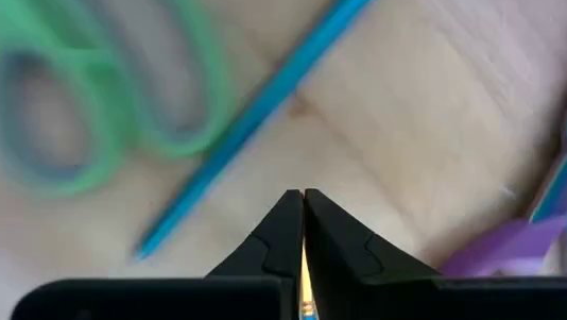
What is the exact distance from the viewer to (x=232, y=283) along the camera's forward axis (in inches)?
1.41

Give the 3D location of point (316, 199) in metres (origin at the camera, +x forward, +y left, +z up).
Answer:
(0.097, -0.009, -0.011)

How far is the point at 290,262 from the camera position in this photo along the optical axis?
64 mm

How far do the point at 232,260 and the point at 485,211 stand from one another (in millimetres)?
106

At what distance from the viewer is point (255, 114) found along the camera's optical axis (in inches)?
4.44

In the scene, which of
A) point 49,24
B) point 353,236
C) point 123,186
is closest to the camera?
point 353,236

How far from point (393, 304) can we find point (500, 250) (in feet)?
0.32

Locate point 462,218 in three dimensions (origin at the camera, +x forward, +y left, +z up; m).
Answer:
(0.129, -0.066, -0.022)

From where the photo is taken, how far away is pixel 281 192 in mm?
124

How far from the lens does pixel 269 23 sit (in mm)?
109

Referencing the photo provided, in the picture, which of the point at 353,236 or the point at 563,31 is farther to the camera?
the point at 563,31

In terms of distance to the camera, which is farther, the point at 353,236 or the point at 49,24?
the point at 49,24

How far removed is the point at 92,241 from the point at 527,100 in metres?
0.16

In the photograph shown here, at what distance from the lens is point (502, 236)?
12.3 centimetres

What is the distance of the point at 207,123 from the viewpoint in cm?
11.3

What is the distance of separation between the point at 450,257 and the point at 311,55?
9.1cm

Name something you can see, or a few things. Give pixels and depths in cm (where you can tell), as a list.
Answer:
- blue brush [268, 99]: 11.2 cm
- green-handled scissors [98, 89]: 10.3 cm
- purple scissors [565, 195]: 12.0 cm
- thin yellow-and-blue brush [305, 301]

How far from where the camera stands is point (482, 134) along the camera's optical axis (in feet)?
0.40
